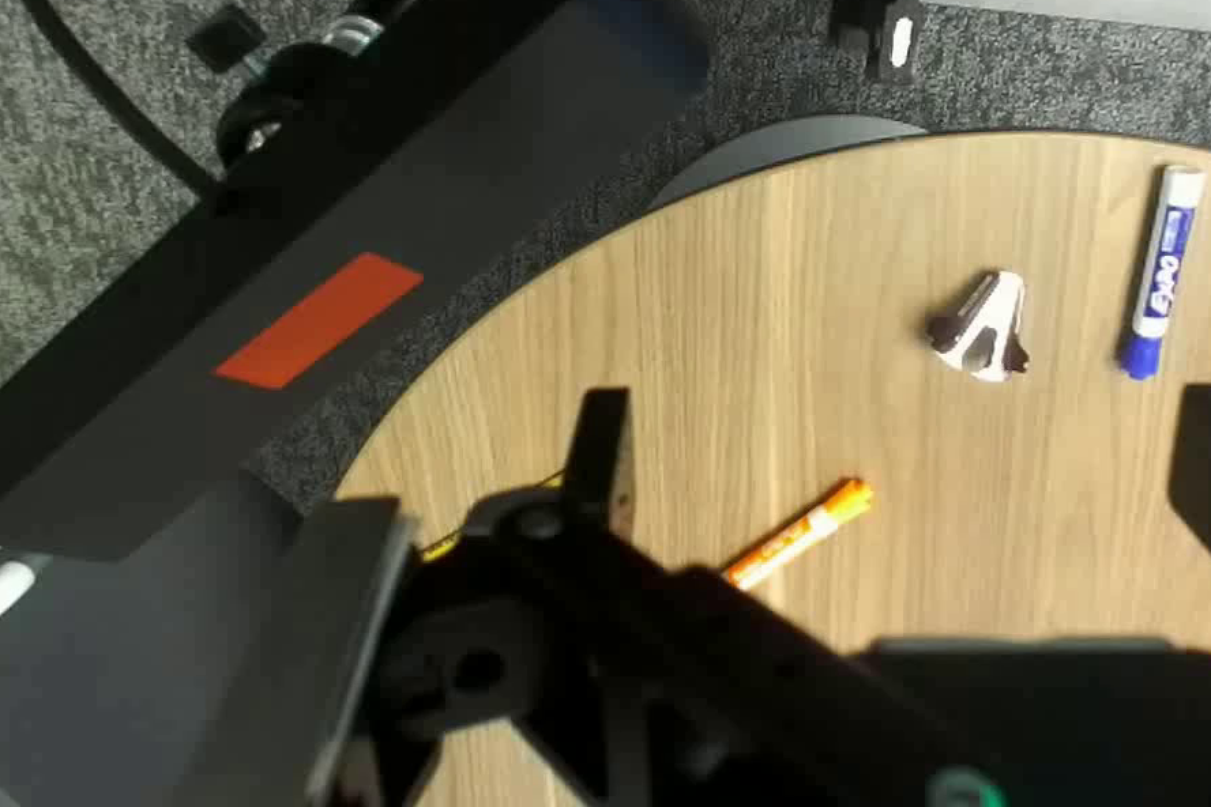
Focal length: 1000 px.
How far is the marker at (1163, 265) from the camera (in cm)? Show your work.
Physical size: about 11.9 cm
Endpoints: (1136, 380), (1186, 168)
Size in pixels = sqrt((1186 - 1136)^2 + (380 - 168)^2) = 218 px
Distance = focal length * physical size / size in pixels = 1000 * 11.9 / 218 = 54.6 cm
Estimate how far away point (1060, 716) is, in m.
0.089
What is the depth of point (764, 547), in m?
0.609
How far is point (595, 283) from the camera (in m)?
0.546
